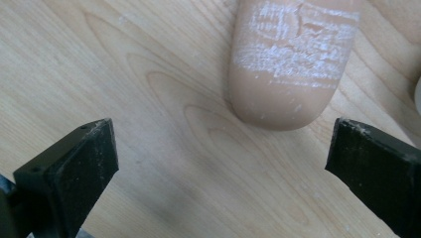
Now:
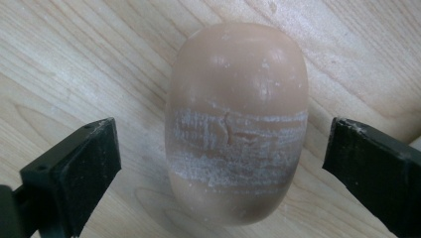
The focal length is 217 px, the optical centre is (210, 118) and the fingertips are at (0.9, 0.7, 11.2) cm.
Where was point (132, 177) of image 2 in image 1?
[184, 92]
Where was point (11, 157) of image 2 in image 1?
[69, 68]
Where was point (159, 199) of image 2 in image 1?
[206, 118]
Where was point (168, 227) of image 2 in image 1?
[209, 148]
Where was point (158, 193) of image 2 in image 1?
[206, 111]
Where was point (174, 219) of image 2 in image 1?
[216, 139]
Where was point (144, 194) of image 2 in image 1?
[193, 112]
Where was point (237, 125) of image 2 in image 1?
[308, 15]
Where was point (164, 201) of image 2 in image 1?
[210, 120]
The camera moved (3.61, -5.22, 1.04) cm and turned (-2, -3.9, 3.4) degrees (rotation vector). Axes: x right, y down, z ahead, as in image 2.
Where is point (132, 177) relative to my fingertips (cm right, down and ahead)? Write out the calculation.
In image 1: (184, 92)
Lens distortion: small
With the camera's turn undone = (184, 92) rotated by (2, 3.9, -3.4) degrees = (197, 86)
Parallax in y = 86 - 177 = -91 px
Pixels from centre = 86 - 118 = -32 px
Depth = (focal length · move down - pixels from centre · move ahead) / parallax = (217 · (-5.22) - (-32) · 1.04) / (-91) = (-1132.74 - (-33.28)) / (-91) = -1099.46 / (-91) = 12.1 cm
Right of the camera = (x - centre x) · depth / focal length = (132 - 210) · 12.1 / 217 = -4.3 cm
Down from the camera = (y - centre y) · depth / focal length = (177 - 118) · 12.1 / 217 = 3.3 cm
Offset = (right, down, depth) - fingertips = (-4.3, 3.3, 12.1) - (0.9, 0.7, 11.2) = (-5.2, 2.6, 0.9) cm
Between the fingers? no
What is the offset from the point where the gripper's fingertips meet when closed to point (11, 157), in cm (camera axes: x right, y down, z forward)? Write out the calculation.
In image 1: (69, 68)
Lens distortion: small
With the camera's turn undone = (69, 68) rotated by (2, 3.9, -3.4) degrees = (85, 70)
Parallax in y = 70 - 157 = -87 px
Pixels from centre = 70 - 118 = -48 px
Depth = (focal length · move down - pixels from centre · move ahead) / parallax = (217 · (-5.22) - (-48) · 1.04) / (-87) = (-1132.74 - (-49.92)) / (-87) = -1082.82 / (-87) = 12.4 cm
Right of the camera = (x - centre x) · depth / focal length = (11 - 210) · 12.4 / 217 = -11.4 cm
Down from the camera = (y - centre y) · depth / focal length = (157 - 118) · 12.4 / 217 = 2.2 cm
Offset = (right, down, depth) - fingertips = (-11.4, 2.2, 12.4) - (0.9, 0.7, 11.2) = (-12.3, 1.5, 1.2) cm
Between the fingers? no
